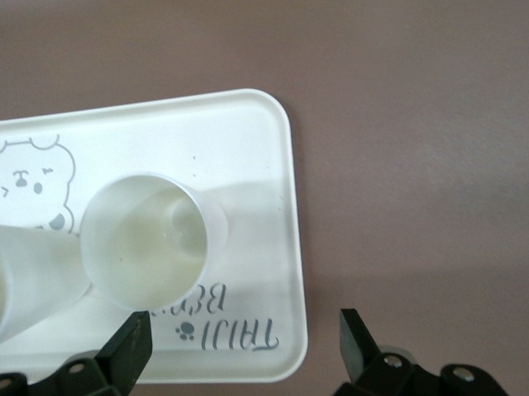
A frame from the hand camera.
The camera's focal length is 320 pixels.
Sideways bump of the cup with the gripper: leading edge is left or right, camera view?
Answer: left
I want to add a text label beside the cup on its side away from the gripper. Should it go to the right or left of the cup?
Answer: left
